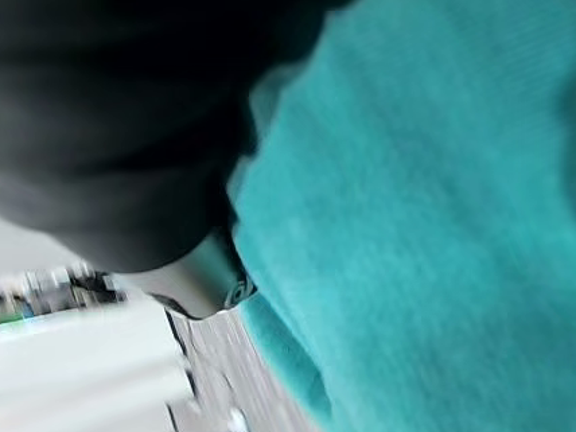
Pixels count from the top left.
Question: what's the real distance the teal cloth at (x=510, y=263) to the spot at (x=20, y=63)
(Unit: cm)
Answer: 8.0cm

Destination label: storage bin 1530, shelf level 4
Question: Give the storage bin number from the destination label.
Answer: bin 1530

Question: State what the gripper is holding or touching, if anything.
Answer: a teal cloth

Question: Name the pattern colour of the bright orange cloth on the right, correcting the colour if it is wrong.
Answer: teal

Question: distance from camera to the teal cloth at (x=510, y=263)? (Unit: cm)
Answer: 7.0cm

Question: Distance of the spot at (x=20, y=63) from the lens? (Unit: cm)
Answer: 5.8cm

Question: Give the depth of the spot at (x=67, y=125) relative to the camera. (Unit: cm)
Answer: 6.4cm

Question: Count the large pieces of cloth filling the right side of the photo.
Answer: one

